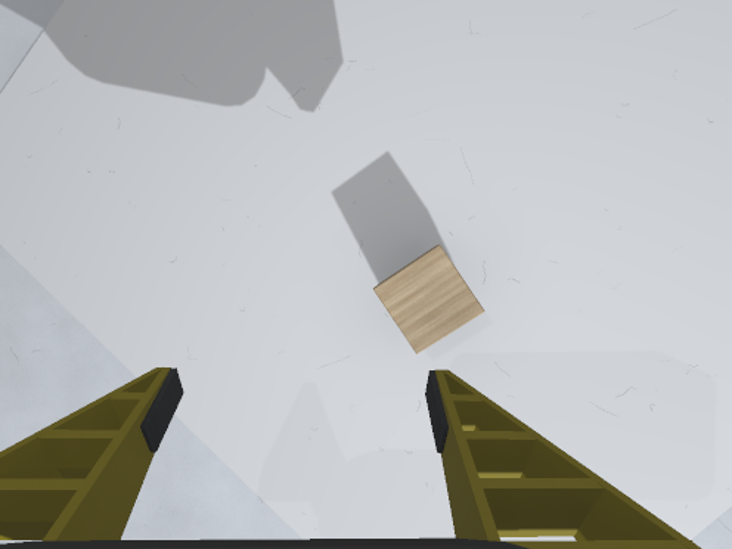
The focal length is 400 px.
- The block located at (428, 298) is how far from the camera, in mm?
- 141 mm
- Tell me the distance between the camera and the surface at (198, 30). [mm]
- 176 mm
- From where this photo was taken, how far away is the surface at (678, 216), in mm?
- 157 mm
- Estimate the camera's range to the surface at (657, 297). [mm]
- 159 mm
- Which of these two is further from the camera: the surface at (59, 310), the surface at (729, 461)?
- the surface at (59, 310)
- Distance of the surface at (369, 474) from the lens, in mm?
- 175 mm
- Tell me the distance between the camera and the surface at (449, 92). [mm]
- 165 mm
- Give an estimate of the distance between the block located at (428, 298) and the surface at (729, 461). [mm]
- 141 mm
